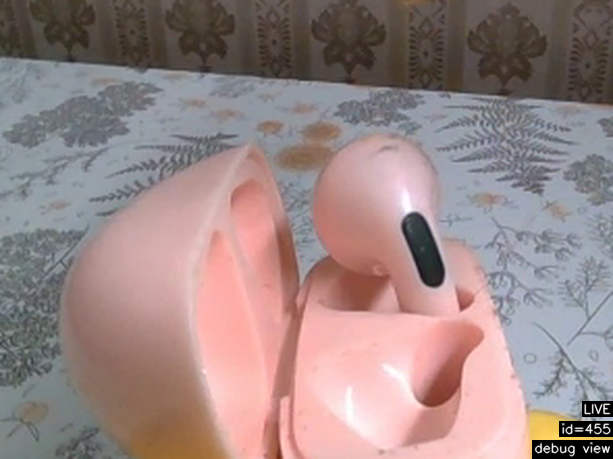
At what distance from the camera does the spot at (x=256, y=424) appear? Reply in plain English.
About 2.6 inches.
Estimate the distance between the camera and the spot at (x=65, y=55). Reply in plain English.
The depth is 32.2 inches.
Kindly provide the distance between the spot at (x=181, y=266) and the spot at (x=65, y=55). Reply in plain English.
About 31.8 inches.
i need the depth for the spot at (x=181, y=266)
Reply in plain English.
2.5 inches.
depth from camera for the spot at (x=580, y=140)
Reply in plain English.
22.2 inches, roughly.
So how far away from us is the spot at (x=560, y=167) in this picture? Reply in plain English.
20.8 inches, roughly.
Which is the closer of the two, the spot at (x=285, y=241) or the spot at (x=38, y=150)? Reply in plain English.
It looks like the spot at (x=285, y=241) is nearer.
